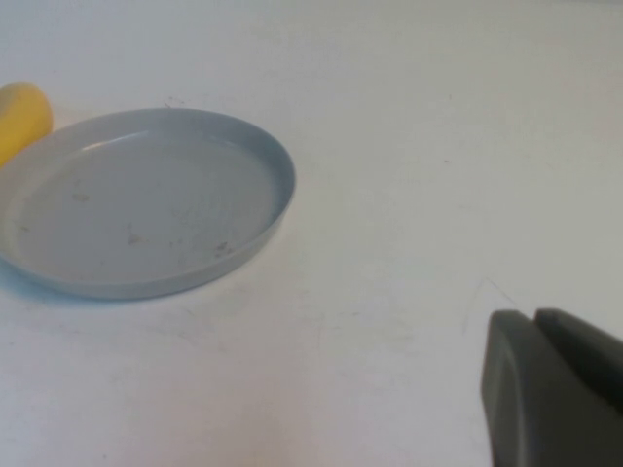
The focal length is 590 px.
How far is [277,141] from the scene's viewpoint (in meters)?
0.40

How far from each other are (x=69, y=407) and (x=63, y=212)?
0.468 ft

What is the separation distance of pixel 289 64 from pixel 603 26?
319mm

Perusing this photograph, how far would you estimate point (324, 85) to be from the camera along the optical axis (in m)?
0.50

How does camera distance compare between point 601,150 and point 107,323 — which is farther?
point 601,150

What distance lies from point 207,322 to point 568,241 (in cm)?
21.6

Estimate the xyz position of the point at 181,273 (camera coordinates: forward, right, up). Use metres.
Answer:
(0.313, -0.068, -0.015)

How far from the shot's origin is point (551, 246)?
352 mm

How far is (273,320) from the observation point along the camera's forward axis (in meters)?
0.31

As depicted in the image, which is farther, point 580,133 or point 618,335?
point 580,133

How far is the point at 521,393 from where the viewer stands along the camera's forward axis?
0.09 metres

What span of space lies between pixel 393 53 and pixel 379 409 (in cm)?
37.4

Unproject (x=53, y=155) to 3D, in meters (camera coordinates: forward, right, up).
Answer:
(0.405, -0.174, 0.062)

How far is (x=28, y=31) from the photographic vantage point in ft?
1.91

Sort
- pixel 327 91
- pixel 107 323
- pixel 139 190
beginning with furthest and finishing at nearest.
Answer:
pixel 327 91 > pixel 139 190 > pixel 107 323

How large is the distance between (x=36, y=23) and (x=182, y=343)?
45.2cm

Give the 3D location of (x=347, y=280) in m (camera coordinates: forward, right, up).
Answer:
(0.331, 0.021, -0.019)

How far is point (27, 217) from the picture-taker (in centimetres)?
36.6

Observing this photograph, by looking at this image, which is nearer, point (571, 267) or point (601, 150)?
point (571, 267)

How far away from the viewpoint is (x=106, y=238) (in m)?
0.35

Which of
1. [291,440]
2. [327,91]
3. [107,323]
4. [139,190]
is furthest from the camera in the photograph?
[327,91]

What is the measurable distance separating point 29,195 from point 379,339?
242 millimetres

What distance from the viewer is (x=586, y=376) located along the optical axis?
0.09m
